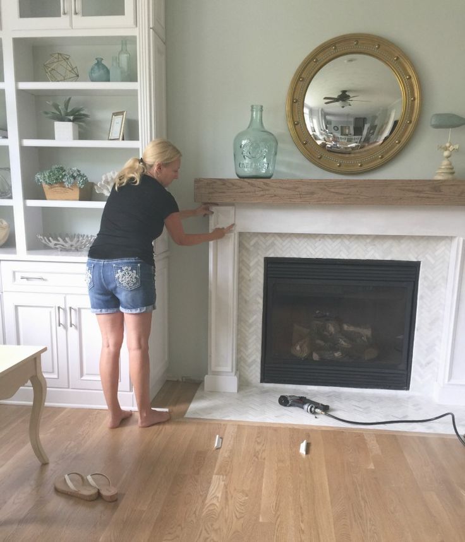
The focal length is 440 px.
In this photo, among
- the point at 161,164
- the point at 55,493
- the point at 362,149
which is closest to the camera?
the point at 55,493

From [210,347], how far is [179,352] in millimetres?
300

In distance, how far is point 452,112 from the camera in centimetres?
250

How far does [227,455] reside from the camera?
207cm

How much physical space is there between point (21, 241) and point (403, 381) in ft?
8.06

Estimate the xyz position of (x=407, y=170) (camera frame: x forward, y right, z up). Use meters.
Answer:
(2.59, 1.04, 0.60)

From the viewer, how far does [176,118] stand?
2.67 metres

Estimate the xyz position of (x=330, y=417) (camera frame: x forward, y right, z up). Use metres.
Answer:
(2.45, 0.55, -0.82)

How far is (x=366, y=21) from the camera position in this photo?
8.08 feet

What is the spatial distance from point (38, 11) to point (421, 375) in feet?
10.0

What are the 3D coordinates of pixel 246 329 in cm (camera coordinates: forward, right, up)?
(283, 9, -38)

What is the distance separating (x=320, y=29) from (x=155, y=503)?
256cm

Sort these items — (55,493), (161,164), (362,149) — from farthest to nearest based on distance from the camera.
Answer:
(362,149), (161,164), (55,493)

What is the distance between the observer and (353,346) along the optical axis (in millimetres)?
2871

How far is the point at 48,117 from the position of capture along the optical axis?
2.51m

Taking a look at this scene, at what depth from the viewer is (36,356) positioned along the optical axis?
183 centimetres

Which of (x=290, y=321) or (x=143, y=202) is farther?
(x=290, y=321)

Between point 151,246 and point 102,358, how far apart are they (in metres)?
0.64

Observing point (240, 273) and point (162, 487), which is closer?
point (162, 487)

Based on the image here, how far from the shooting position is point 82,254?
98.5 inches

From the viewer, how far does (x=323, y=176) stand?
2629mm

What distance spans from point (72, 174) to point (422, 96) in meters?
2.03

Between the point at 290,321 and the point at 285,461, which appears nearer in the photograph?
the point at 285,461
